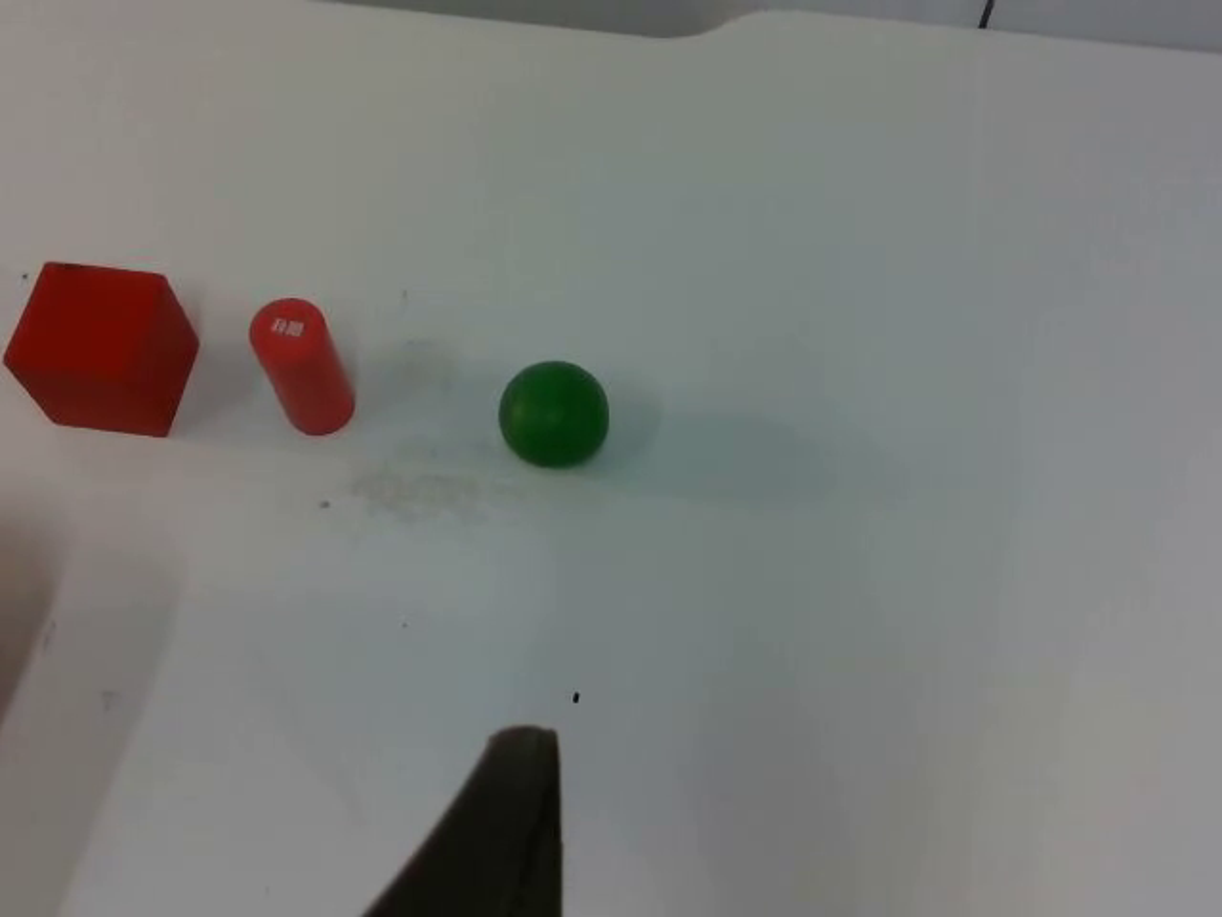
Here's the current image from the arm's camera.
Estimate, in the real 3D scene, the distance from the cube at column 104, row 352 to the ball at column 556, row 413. About 17.5 cm.
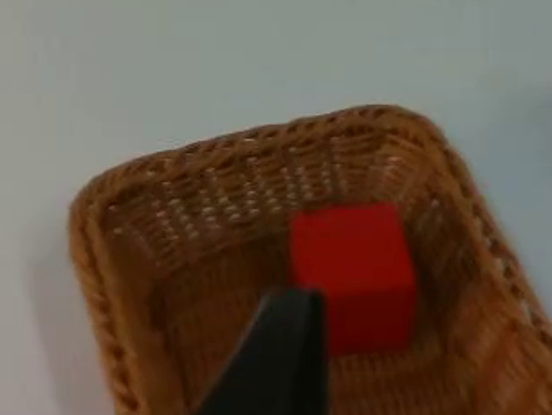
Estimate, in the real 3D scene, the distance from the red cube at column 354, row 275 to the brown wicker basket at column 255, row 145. About 9.0 cm.
